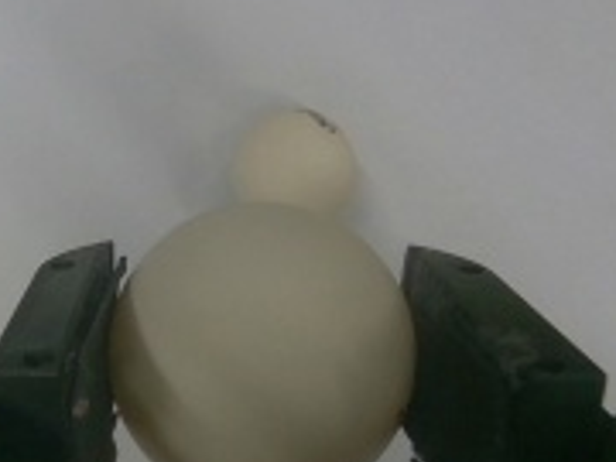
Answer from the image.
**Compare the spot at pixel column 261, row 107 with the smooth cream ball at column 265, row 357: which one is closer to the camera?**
The smooth cream ball at column 265, row 357 is closer.

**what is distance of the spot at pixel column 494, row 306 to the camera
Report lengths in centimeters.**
Roughly 8.9cm.

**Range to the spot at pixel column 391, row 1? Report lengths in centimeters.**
Roughly 29.7cm from the viewpoint.

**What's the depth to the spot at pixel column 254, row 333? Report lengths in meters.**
The spot at pixel column 254, row 333 sits about 0.087m away.

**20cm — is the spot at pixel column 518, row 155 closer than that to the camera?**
no

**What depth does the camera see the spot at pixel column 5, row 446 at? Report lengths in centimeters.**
The depth is 6.9cm.

